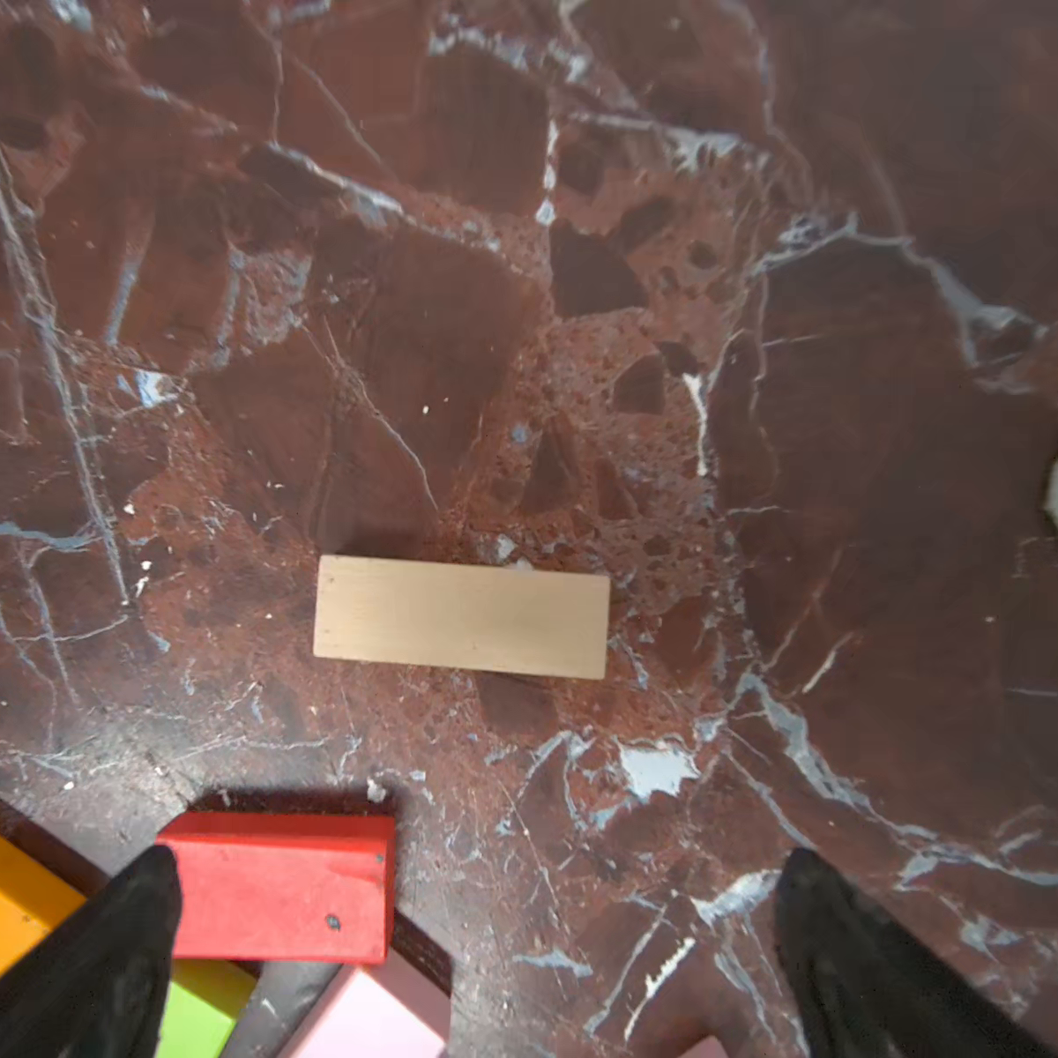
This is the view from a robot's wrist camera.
distance camera to the tan bar: 15.4 centimetres.
longest extent of the tan bar: 7.5 centimetres.
